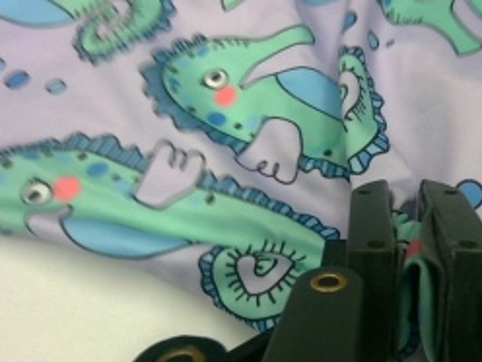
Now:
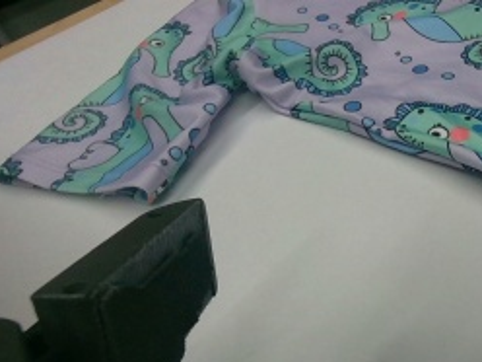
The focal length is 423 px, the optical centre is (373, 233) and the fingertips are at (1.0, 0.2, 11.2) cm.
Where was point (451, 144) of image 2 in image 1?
[36, 218]
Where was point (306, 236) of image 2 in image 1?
out of view
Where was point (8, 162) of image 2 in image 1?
out of view
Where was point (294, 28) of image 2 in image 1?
out of view
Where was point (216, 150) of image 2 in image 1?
out of view
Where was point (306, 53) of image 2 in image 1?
out of view
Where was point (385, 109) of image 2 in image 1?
out of view
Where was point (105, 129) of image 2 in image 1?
out of view
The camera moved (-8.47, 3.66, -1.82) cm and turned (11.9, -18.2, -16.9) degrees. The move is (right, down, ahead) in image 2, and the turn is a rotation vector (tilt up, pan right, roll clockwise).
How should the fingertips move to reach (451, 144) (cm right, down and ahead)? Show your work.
Match in image 1: (36, 218)
Lens distortion: small
With the camera's turn undone = (36, 218) rotated by (-11.9, 18.2, 16.9) degrees = (219, 237)
Parallax in x = 219 - 451 = -232 px
Pixels from centre = 219 - 373 = -154 px
Depth = (focal length * move right - pixels from centre * move ahead) / parallax = (423 * (-8.47) - (-154) * (-1.82)) / (-232) = (-3582.81 - 280.28) / (-232) = -3863.09 / (-232) = 16.7 cm
Right of the camera = (x - centre x) * depth / focal length = (451 - 373) * 16.7 / 423 = 3.1 cm
Down from the camera = (y - centre y) * depth / focal length = (144 - 233) * 16.7 / 423 = -3.5 cm
Offset = (right, down, depth) - fingertips = (3.1, -3.5, 16.7) - (1.0, 0.2, 11.2) = (2.1, -3.7, 5.5) cm
Between the fingers? no
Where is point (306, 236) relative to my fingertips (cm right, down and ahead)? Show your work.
Match in image 1: out of view, so can't triangulate
Depth by eye: about 16.1 cm
Right of the camera = (x - centre x) * depth / focal length = (306 - 373) * 16.1 / 423 = -2.6 cm
Down from the camera = (y - centre y) * depth / focal length = (236 - 233) * 16.1 / 423 = 0.1 cm
Offset = (right, down, depth) - fingertips = (-2.6, 0.1, 16.1) - (1.0, 0.2, 11.2) = (-3.6, -0.1, 4.9) cm
Between the fingers? no
